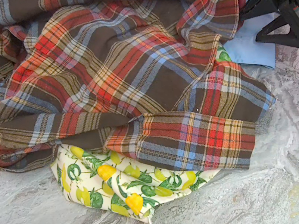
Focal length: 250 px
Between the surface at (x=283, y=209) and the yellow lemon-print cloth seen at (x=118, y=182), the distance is 19 cm.
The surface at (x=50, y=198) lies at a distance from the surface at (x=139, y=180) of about 13 cm.
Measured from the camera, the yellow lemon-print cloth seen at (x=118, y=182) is 28 cm away.
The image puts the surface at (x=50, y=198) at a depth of 36 cm.
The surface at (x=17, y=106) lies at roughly 35 cm from the camera.
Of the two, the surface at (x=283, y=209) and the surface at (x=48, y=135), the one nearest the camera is the surface at (x=283, y=209).
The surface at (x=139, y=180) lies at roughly 30 cm from the camera.
